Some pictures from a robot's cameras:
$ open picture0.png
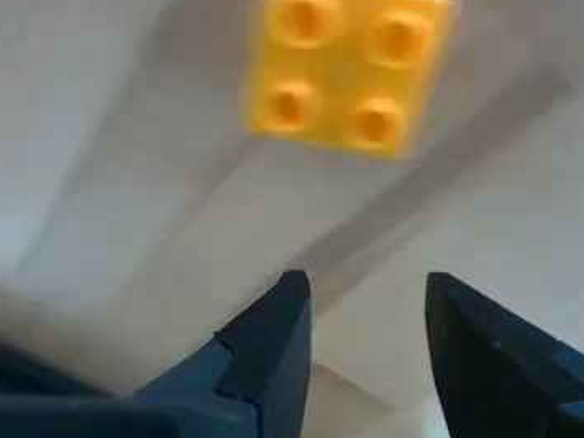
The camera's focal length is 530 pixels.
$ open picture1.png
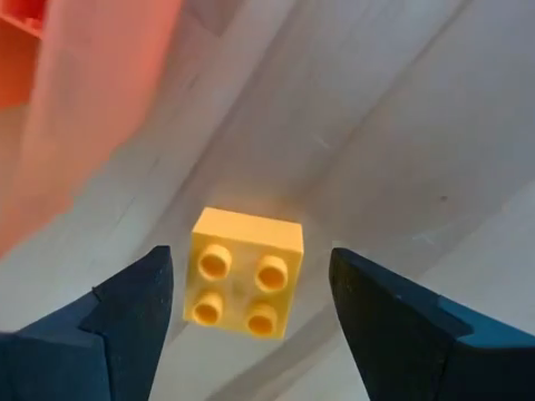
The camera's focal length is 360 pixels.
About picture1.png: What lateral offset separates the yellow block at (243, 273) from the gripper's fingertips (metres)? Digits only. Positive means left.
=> 0.003
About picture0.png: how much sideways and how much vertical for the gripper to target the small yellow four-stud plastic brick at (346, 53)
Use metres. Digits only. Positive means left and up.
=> [0.006, 0.049]
